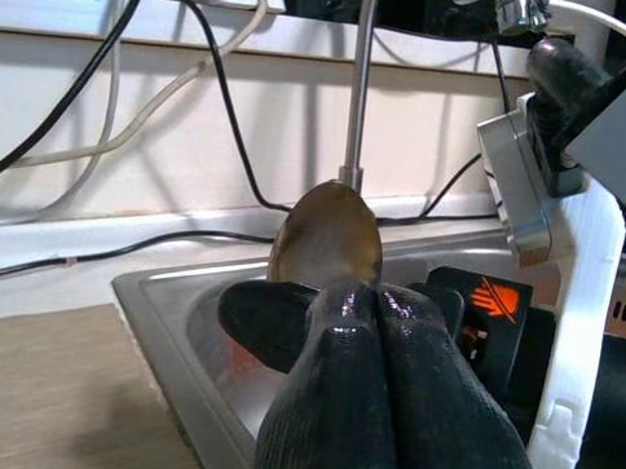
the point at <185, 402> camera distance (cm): 29.3
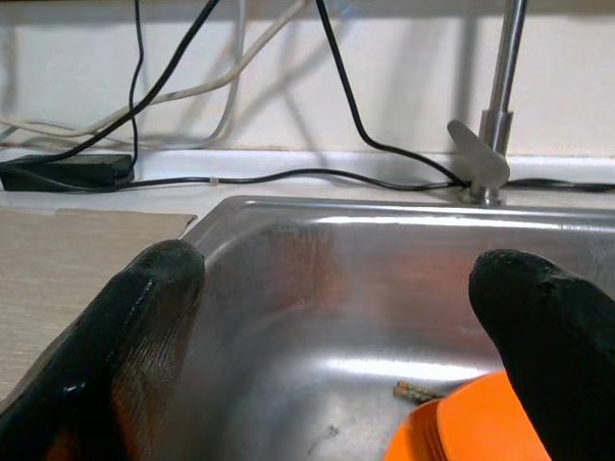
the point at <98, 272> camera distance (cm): 27.5
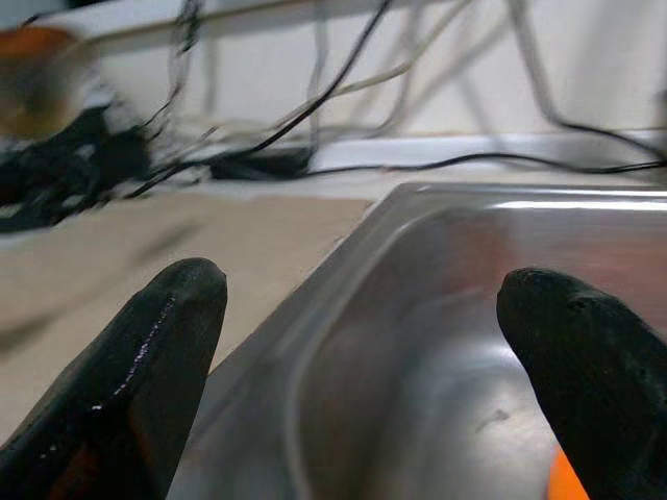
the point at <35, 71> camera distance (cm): 18.7
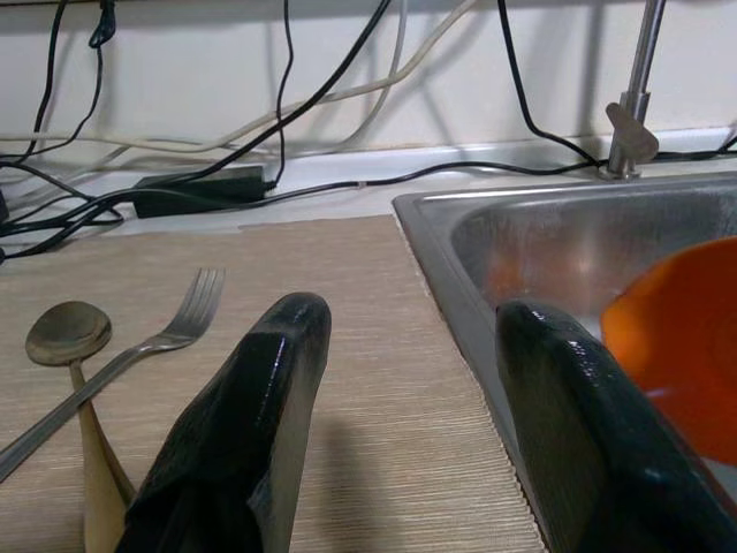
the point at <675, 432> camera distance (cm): 6.1
